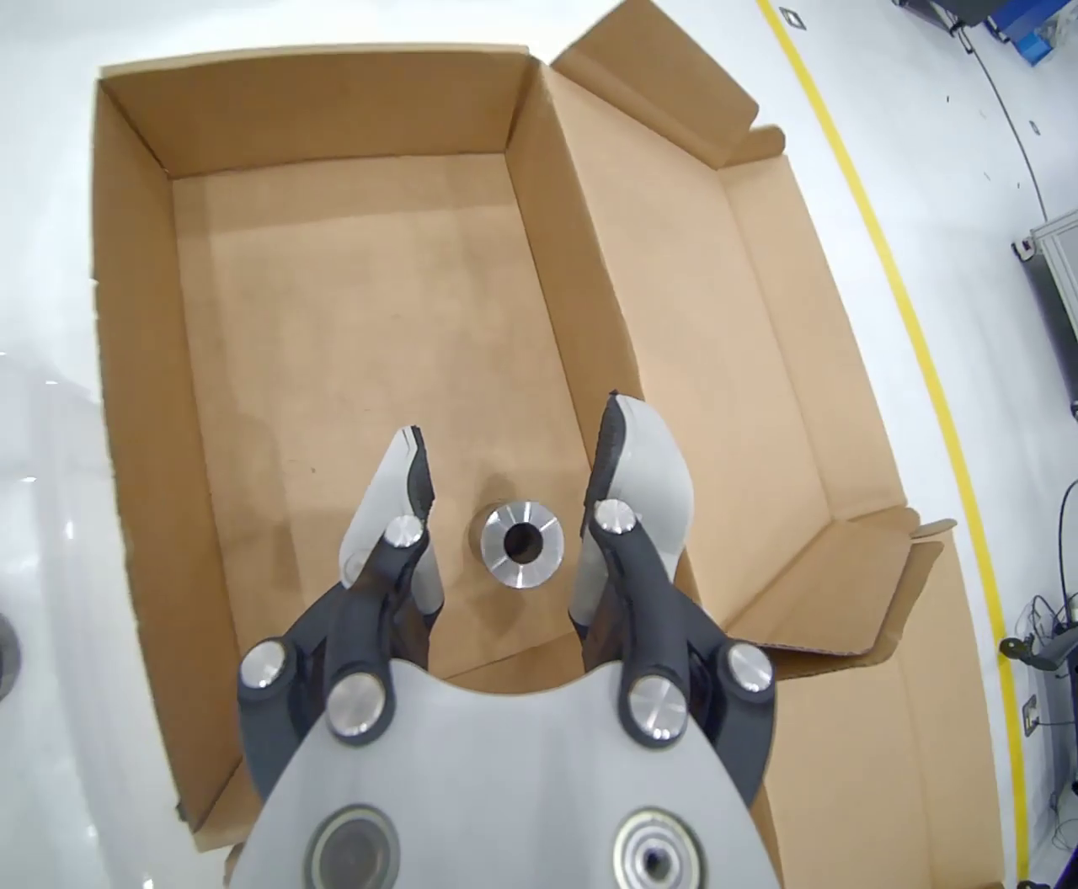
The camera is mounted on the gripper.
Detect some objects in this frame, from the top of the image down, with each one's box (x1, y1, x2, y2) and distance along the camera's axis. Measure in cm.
brown cardboard box: [93, 0, 937, 848]; 22.6 cm
silver metal cylinder: [471, 500, 565, 589]; 18.5 cm

